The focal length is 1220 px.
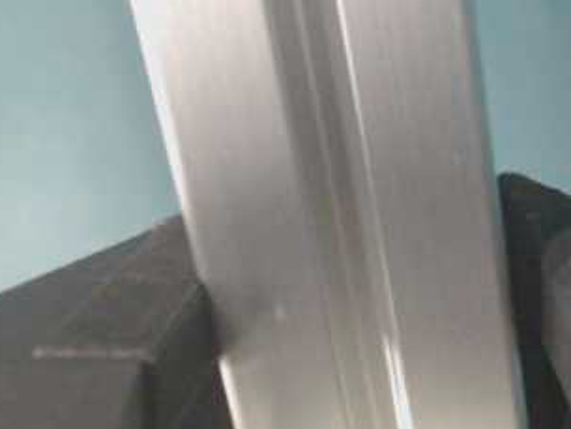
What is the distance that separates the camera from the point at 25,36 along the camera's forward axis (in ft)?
1.29

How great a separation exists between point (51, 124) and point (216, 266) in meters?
0.30

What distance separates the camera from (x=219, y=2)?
0.11 m

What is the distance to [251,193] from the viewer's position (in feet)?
0.39

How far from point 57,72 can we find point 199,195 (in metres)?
0.29

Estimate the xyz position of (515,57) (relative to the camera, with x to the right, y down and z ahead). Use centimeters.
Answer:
(7.2, -4.9, 37.7)

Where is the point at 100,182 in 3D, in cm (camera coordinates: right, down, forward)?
(-6.2, -1.1, 41.8)

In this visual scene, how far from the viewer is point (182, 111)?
11.7cm

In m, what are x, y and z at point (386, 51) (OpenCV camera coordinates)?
(0.009, -0.015, 0.113)

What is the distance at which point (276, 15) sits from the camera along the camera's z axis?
0.11 metres

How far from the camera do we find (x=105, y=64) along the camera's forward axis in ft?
1.30

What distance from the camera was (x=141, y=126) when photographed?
0.41m

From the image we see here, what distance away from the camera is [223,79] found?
4.53 inches

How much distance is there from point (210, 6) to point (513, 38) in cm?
27.5

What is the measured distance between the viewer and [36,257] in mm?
436
